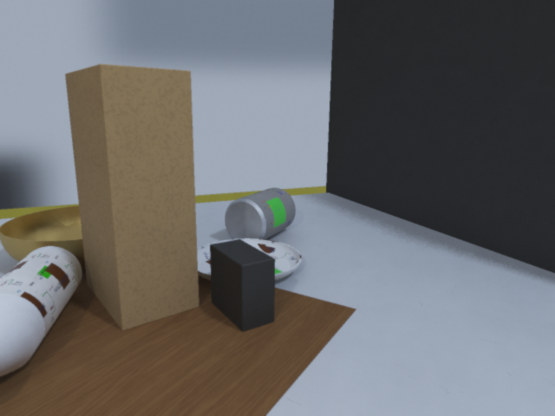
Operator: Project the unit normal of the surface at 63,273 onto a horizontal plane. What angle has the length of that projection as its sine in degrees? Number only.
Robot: 59
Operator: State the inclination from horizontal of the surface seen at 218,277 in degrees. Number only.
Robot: 90
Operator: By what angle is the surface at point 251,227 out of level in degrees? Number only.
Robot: 90
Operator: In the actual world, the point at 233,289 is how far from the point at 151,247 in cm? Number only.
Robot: 9
